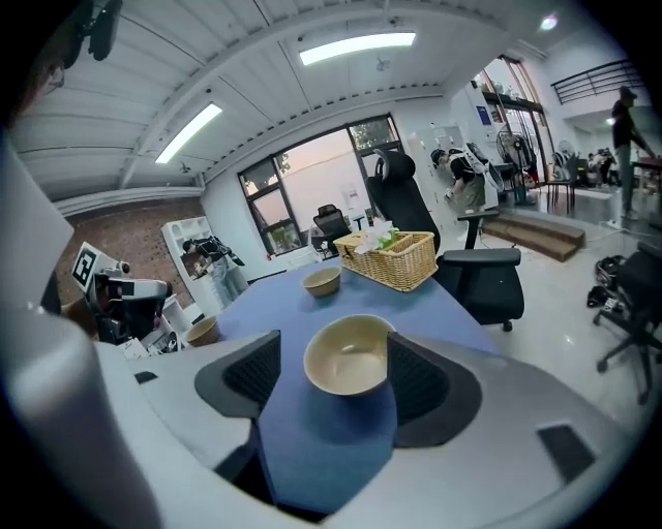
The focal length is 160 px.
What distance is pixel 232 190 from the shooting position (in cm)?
304.2

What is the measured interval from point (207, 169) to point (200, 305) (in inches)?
117.35

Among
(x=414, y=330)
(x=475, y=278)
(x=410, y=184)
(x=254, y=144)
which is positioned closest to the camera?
(x=414, y=330)

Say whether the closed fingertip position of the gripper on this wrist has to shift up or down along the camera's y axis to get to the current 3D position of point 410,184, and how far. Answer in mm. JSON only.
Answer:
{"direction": "up", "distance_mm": 488}

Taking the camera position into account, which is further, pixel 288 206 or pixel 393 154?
pixel 288 206

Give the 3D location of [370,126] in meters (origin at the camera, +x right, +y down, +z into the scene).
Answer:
(0.746, -2.692, 2.548)

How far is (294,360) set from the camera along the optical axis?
23.6 cm

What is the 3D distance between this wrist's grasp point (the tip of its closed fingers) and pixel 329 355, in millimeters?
126

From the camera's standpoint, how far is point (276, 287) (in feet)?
1.930

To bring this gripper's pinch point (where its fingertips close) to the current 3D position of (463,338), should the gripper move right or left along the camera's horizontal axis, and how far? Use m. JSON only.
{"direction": "right", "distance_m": 0.186}

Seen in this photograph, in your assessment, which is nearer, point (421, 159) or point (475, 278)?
point (475, 278)

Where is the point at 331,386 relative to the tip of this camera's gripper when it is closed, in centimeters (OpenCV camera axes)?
(0.4, 10.4, 5.4)

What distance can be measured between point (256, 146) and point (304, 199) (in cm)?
150.8

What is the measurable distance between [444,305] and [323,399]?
0.793 feet

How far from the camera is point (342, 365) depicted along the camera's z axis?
0.192 metres

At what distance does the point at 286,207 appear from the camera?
3.243 meters

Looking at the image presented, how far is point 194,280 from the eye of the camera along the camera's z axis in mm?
2272

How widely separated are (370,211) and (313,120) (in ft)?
6.883

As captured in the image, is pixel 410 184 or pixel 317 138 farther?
pixel 317 138

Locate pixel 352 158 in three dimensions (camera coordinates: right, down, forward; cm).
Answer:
(37.0, -204.1, 282.2)

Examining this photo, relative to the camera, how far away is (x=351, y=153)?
109.72 inches

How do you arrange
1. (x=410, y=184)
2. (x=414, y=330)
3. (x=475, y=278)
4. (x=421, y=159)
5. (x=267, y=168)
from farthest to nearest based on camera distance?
1. (x=267, y=168)
2. (x=421, y=159)
3. (x=410, y=184)
4. (x=475, y=278)
5. (x=414, y=330)

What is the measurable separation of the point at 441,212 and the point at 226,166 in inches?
170.79

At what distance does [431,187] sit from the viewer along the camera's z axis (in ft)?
7.252

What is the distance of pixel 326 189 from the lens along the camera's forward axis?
10.106 feet

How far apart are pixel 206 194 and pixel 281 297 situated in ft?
13.858

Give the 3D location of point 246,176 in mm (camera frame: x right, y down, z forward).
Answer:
(-2022, -1938, 3097)
